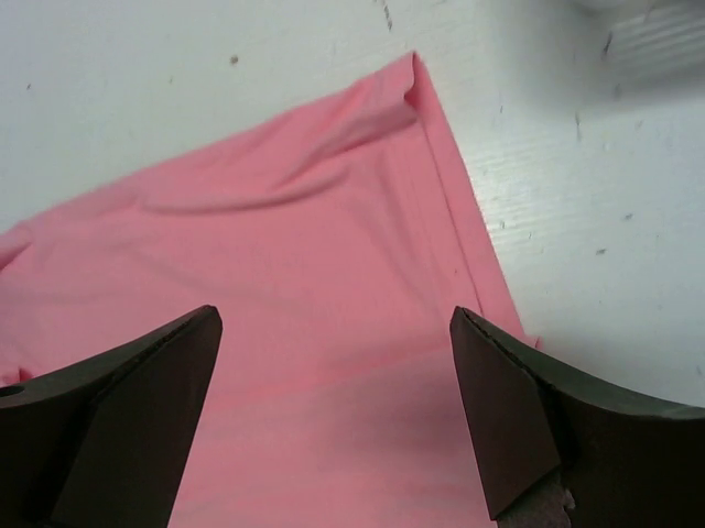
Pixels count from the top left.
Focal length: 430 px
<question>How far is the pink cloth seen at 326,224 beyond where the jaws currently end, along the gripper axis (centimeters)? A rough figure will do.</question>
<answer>12 cm</answer>
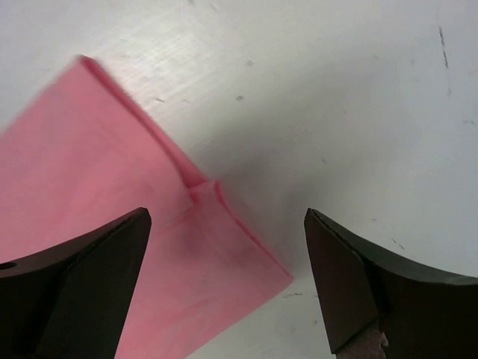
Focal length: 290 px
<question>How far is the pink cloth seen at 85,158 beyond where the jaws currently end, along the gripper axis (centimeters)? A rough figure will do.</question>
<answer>5 cm</answer>
